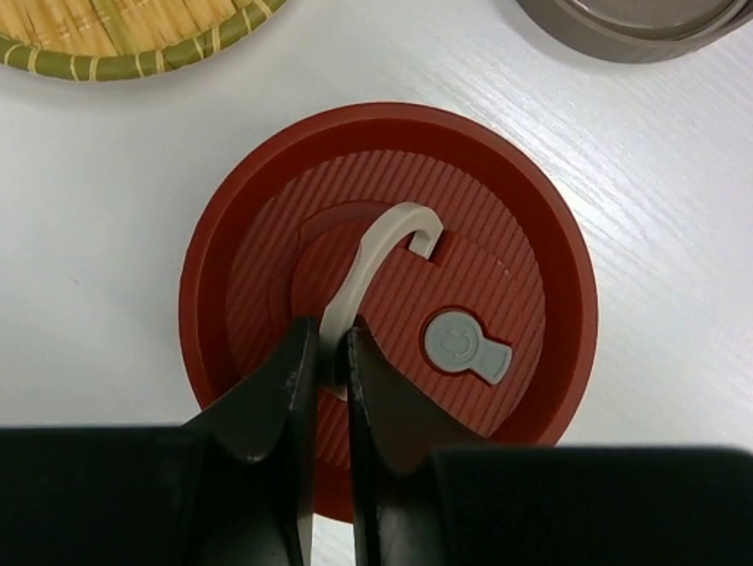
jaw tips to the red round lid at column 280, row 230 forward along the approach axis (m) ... 0.028
